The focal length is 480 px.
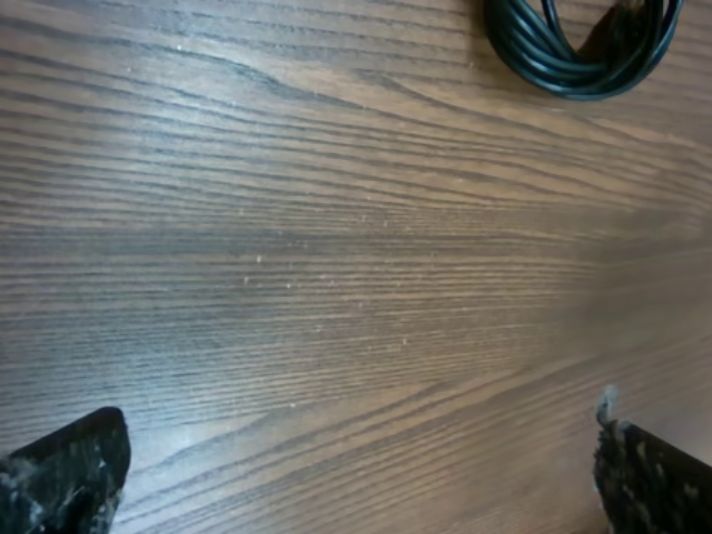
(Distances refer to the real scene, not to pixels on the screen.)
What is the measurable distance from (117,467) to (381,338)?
0.581ft

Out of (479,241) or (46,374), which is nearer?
(46,374)

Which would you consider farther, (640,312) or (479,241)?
(640,312)

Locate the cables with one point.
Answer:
(583, 54)

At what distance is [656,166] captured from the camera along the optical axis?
12.86 inches

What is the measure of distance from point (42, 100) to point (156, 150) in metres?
0.04

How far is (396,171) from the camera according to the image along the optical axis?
0.23 m

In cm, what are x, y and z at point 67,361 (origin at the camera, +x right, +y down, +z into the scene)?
(-11.3, 3.7, 19.1)

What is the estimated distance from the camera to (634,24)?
252 millimetres

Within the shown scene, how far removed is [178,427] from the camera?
221 millimetres

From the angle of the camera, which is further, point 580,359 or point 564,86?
point 580,359

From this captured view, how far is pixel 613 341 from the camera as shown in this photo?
36.6cm

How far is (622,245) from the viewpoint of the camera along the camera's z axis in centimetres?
33.4

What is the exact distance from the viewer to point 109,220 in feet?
0.60

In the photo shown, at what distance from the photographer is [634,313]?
36.7 centimetres

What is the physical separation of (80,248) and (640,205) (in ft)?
1.11

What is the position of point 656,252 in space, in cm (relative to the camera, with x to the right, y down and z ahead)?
(22.8, -1.1, 35.7)

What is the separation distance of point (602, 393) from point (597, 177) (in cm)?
18.4
